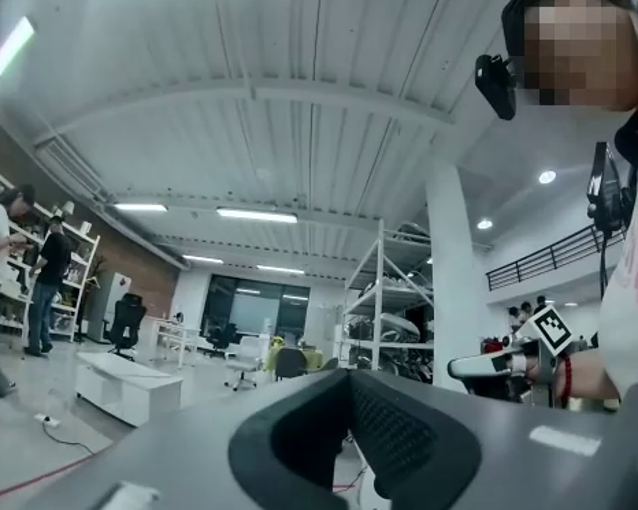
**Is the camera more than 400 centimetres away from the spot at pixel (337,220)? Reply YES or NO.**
NO

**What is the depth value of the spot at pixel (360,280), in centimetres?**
approx. 292.1 centimetres

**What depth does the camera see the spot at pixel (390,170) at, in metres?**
approx. 2.281 metres

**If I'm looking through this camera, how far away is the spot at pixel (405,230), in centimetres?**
approx. 178.3 centimetres

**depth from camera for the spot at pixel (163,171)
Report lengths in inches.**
approx. 106.4 inches

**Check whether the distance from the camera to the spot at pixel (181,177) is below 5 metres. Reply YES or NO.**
YES

